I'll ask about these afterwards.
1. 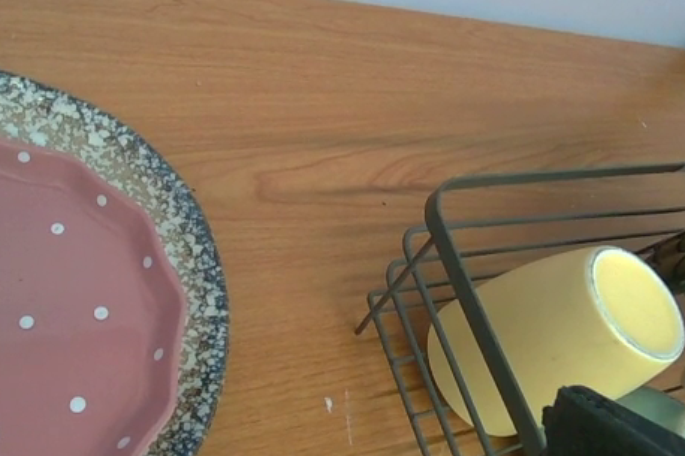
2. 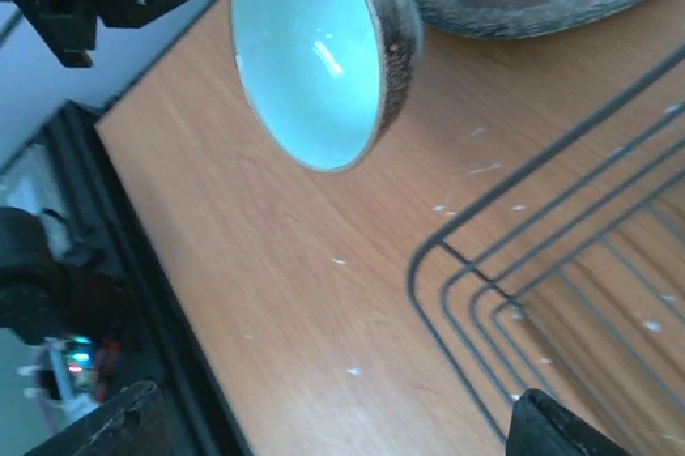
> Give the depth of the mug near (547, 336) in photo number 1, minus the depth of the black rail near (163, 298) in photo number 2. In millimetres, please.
-184
